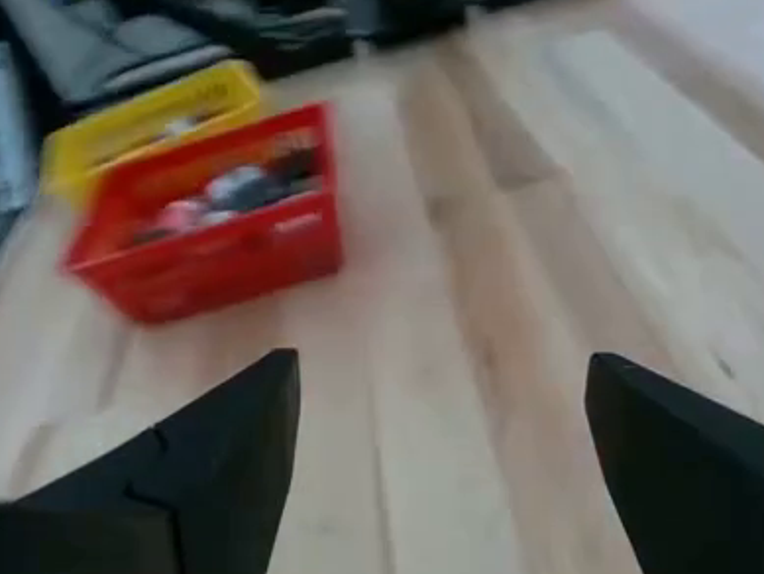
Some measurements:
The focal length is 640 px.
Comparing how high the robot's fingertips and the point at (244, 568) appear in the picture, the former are higher.
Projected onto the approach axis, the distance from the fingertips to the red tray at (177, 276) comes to 21.7 centimetres.
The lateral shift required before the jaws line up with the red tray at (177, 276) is 12.1 centimetres to the left.
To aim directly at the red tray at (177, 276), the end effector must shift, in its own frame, down.
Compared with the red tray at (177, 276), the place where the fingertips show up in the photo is lower.
